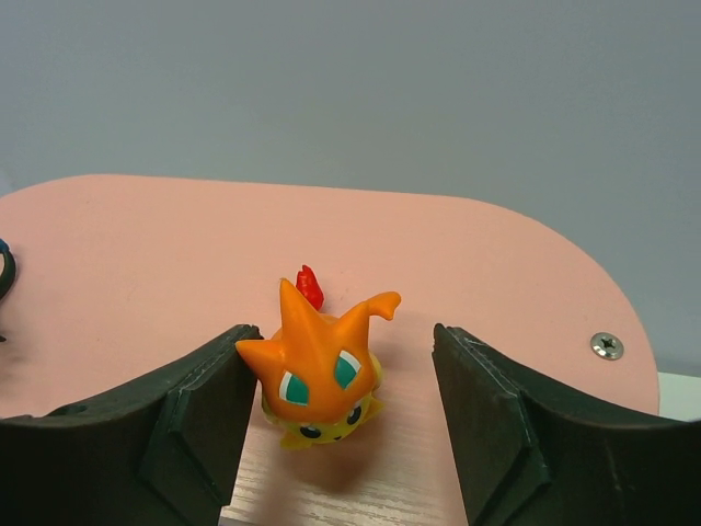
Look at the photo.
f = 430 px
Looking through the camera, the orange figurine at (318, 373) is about 11.5 cm away.
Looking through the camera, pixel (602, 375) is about 17.1 cm away.
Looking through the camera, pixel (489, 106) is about 38.2 cm away.
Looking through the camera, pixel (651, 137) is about 36.4 cm away.
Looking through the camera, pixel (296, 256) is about 22.7 cm away.
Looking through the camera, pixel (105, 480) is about 6.1 cm away.
